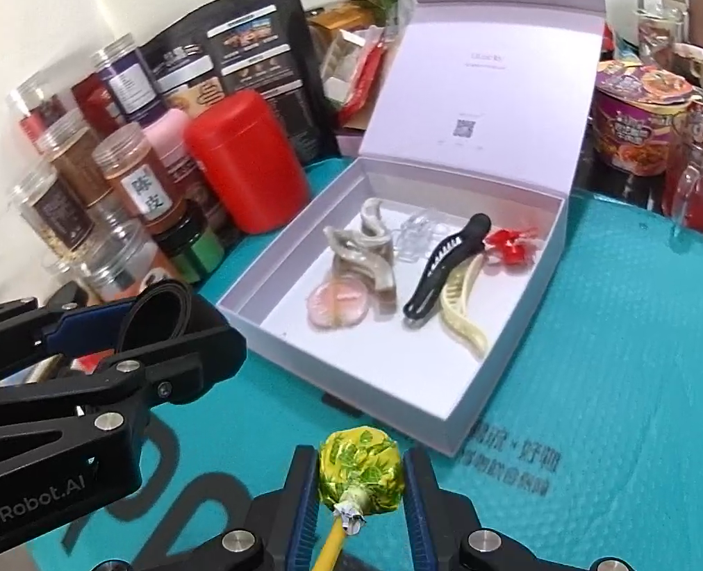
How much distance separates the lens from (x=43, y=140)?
0.355 meters

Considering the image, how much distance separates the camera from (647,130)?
363mm

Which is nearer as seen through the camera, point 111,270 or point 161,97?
point 111,270

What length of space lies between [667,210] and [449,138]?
241mm

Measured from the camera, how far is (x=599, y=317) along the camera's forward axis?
30.4 centimetres

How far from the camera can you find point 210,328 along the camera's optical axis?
139 mm

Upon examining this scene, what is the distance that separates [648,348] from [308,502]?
304 mm

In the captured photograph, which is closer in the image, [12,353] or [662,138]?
[12,353]

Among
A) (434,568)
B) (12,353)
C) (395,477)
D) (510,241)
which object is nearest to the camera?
(434,568)

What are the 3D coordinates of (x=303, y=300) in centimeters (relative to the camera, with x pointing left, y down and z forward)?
(4.5, 1.4, 40.5)

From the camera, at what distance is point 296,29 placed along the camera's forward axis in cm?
43.7

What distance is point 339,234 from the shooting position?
0.394 metres

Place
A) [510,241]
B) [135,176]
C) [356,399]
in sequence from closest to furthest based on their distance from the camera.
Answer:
1. [356,399]
2. [510,241]
3. [135,176]

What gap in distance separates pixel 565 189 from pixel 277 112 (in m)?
0.345

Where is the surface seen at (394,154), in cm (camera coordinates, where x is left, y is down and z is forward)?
(-4.2, -13.4, 42.1)

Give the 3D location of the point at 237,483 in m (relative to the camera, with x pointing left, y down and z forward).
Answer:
(0.090, 0.151, 0.298)

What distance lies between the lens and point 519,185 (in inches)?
13.69

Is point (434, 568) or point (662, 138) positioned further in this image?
point (662, 138)

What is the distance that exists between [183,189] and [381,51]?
0.292 meters

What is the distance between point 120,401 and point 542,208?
1.151 ft

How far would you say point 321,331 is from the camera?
14.66 inches

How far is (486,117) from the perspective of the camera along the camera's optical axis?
370 mm

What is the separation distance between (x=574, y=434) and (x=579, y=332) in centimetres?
8.7
